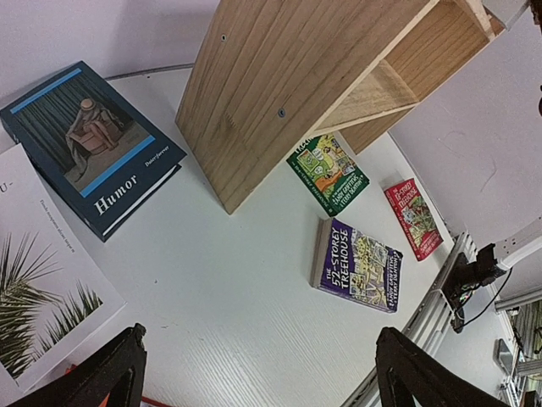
Cutting away the image from the bottom up, is the palm-leaf book at (43, 288) gone before the Humor book at (93, 153)? -> yes
Should the camera swing left or right to carry the Humor book at (93, 153) away from the centre of the view? -> right
Which side of the palm-leaf book at (43, 288) is its far side from the gripper, left or right, as the camera sees it? -> left
If you push the Humor book at (93, 153) sideways from its left side, as seen from the camera, does it move away from the gripper or toward the gripper? -> toward the gripper
